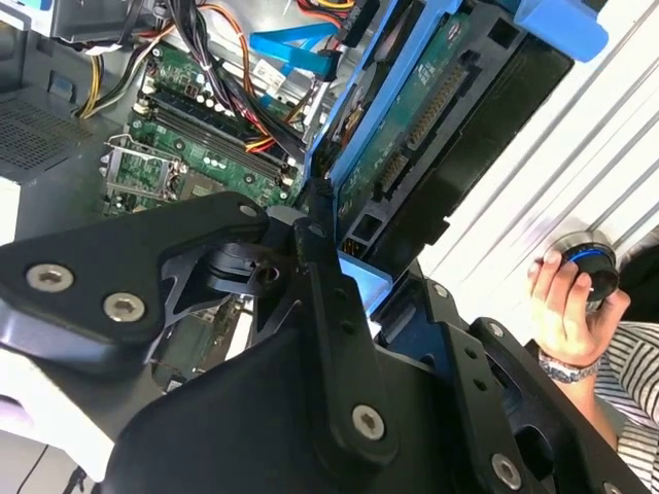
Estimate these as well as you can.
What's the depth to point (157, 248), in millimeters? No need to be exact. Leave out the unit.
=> 80
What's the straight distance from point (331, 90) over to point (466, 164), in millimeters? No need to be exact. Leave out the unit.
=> 169
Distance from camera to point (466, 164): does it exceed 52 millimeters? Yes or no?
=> yes
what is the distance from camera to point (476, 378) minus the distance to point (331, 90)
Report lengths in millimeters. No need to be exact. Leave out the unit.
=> -169
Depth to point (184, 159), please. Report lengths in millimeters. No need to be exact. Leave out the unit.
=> 411
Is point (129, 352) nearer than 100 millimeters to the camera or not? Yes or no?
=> yes
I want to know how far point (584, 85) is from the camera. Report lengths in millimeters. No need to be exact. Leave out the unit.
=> 381
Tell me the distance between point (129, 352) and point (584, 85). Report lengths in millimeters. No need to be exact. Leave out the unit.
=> 452
